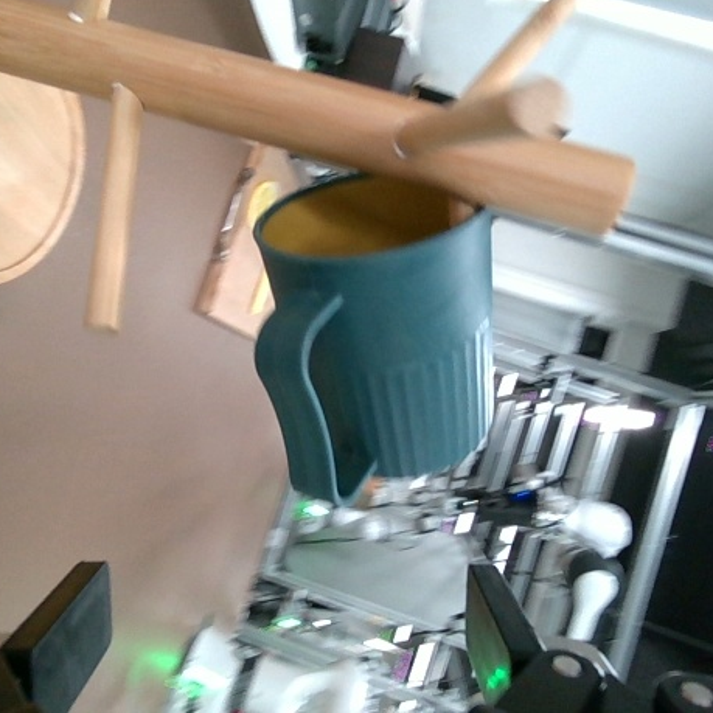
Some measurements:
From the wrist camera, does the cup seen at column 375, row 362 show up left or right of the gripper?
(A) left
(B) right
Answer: (B) right
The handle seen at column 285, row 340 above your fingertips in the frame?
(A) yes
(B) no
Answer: (A) yes
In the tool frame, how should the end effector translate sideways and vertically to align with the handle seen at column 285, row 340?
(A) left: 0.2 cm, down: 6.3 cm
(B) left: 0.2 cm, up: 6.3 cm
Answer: (B) left: 0.2 cm, up: 6.3 cm
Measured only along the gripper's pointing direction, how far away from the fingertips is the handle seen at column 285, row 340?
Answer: 1.3 cm.
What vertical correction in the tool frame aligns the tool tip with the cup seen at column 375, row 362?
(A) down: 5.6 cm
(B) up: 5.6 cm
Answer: (B) up: 5.6 cm
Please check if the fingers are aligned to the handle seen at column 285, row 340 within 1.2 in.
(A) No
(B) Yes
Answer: (A) No
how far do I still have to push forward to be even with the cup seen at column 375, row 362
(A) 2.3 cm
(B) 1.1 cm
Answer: (A) 2.3 cm
